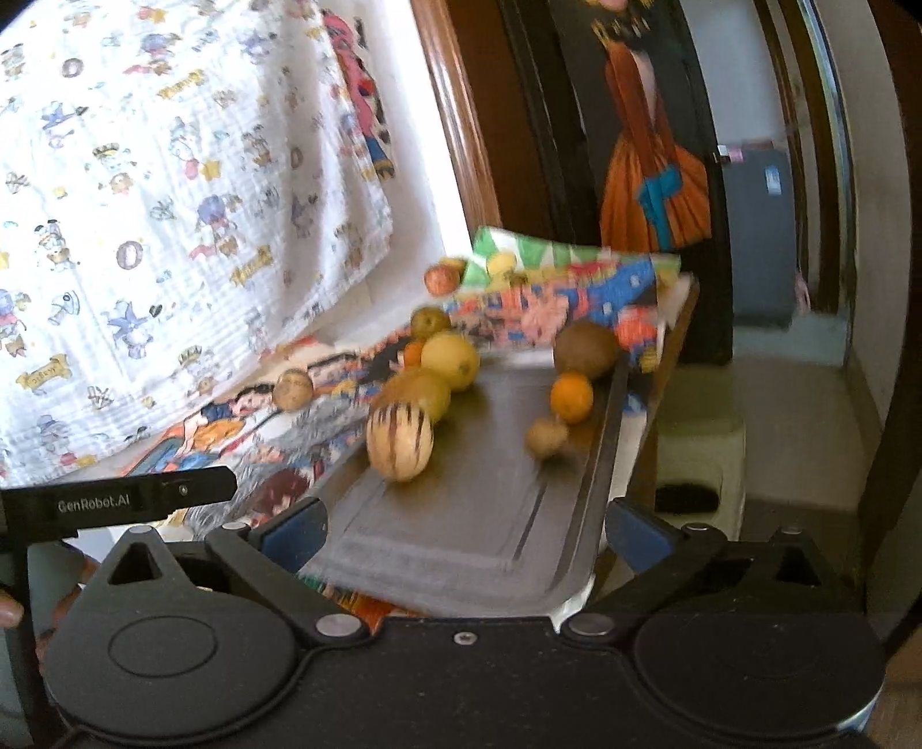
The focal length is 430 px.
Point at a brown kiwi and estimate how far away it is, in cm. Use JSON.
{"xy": [587, 350], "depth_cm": 34.2}
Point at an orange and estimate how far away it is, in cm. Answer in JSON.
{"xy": [571, 393], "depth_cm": 30.7}
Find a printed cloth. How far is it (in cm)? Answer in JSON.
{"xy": [193, 199], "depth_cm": 41.5}
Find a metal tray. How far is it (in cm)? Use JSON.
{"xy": [494, 532], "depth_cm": 23.9}
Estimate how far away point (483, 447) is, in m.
0.32
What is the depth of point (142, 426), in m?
0.41
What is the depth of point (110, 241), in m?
0.34
